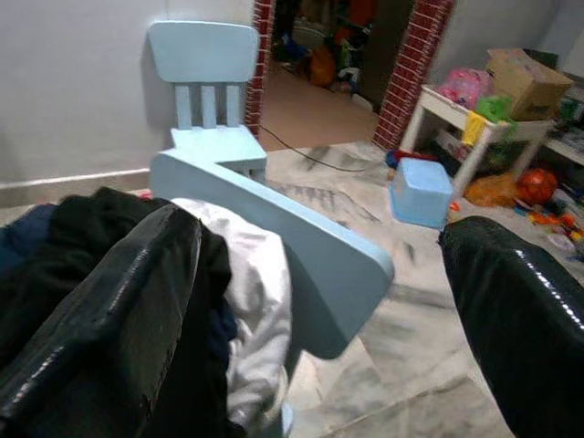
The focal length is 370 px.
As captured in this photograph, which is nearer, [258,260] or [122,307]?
[122,307]

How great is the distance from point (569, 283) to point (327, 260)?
1.217 feet

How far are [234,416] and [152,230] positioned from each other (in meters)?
0.279

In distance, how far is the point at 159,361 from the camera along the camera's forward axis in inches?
3.03

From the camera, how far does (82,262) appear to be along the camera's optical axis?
0.268 m

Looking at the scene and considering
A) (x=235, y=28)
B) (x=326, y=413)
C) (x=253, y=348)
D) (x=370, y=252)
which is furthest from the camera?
(x=235, y=28)

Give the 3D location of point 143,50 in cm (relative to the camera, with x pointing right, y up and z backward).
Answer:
(-48.4, 54.6, -121.4)

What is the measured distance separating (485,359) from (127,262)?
7.8cm

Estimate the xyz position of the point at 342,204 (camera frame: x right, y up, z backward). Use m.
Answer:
(0.236, 0.044, -1.633)

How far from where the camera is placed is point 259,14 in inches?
51.32

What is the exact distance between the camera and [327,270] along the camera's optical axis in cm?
43.9

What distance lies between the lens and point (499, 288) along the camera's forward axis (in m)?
0.075

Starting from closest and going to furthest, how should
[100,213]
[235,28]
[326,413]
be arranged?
[100,213] < [326,413] < [235,28]

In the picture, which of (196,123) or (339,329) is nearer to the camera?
(339,329)

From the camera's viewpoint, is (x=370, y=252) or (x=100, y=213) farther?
(x=370, y=252)

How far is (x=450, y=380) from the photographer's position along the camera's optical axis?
1034mm

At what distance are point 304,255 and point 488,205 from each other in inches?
66.74

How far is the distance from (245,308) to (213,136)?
1.057m

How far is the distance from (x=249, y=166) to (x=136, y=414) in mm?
1209

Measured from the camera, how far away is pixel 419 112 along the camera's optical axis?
6.378ft

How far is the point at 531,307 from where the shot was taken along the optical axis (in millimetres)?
66

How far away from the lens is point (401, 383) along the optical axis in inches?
39.50

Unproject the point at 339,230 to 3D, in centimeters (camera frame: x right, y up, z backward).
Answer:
(5.8, -1.8, -42.7)
